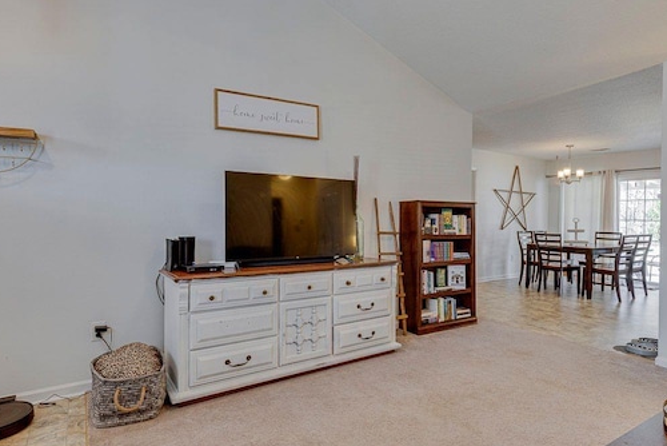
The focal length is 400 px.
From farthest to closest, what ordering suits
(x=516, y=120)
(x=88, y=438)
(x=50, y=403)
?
(x=516, y=120) → (x=50, y=403) → (x=88, y=438)

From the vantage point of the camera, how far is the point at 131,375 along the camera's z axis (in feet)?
7.33

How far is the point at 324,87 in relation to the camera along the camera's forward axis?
362cm

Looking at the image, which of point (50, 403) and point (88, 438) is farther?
point (50, 403)

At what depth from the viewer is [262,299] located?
104 inches

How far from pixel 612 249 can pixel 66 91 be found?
665cm

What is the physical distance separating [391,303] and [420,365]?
55 cm

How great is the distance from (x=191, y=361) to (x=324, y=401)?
0.84 meters

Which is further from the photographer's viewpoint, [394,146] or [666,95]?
[394,146]

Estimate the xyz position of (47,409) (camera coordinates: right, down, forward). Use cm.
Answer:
(-171, 112, 240)

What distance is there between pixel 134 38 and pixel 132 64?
0.18 m

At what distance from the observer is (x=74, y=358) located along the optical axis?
2614 millimetres

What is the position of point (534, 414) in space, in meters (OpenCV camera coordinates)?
(1.13, 1.08, 2.19)

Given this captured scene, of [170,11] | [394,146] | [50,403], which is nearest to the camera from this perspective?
[50,403]

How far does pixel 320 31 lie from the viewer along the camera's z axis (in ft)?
11.9

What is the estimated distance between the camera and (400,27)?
3.63m

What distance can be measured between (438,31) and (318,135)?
136cm

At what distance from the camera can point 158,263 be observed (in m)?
2.85

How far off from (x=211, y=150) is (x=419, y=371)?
225cm

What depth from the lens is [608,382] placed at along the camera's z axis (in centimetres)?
262

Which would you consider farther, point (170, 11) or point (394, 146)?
point (394, 146)

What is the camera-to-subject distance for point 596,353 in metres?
3.19

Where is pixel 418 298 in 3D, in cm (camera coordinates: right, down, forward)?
(82, 73, 383)
